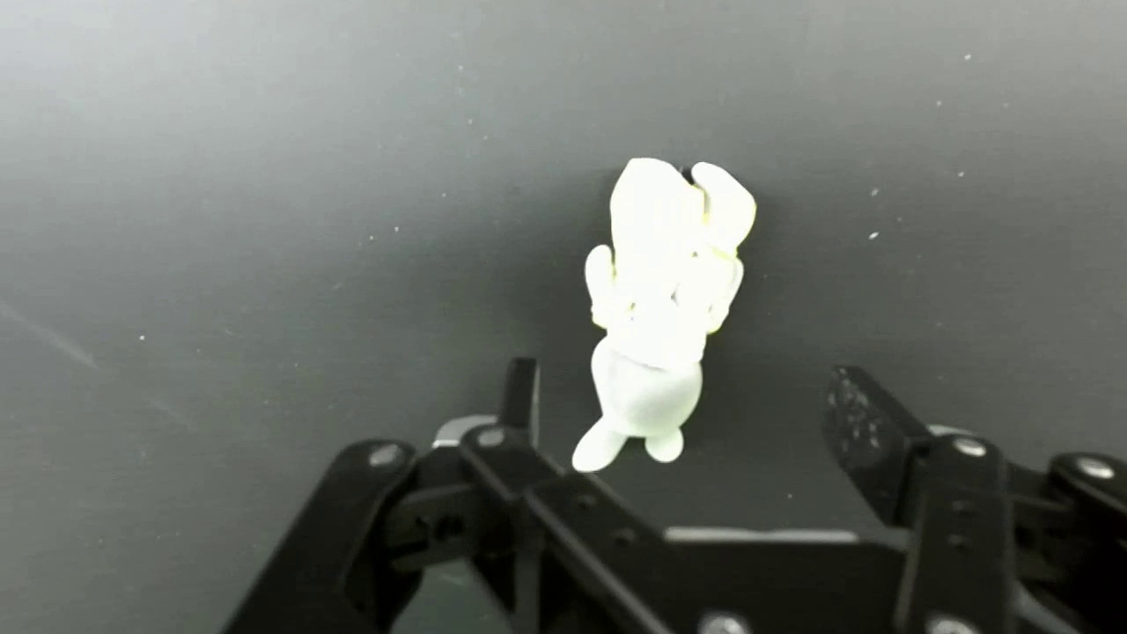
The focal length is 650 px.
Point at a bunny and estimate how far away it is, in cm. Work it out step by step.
Location: (656, 308)
Edge pixels: (590, 297), (706, 339)
Size in the image = √((706 - 590)² + (339 - 297)²) = 123 px
Real size ≈ 3.9 cm
Distance from the camera = focal length · real size / size in the image = 650 · 3.9 / 123 = 20.6 cm
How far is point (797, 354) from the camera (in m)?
0.215
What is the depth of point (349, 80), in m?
0.191
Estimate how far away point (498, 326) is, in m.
0.217
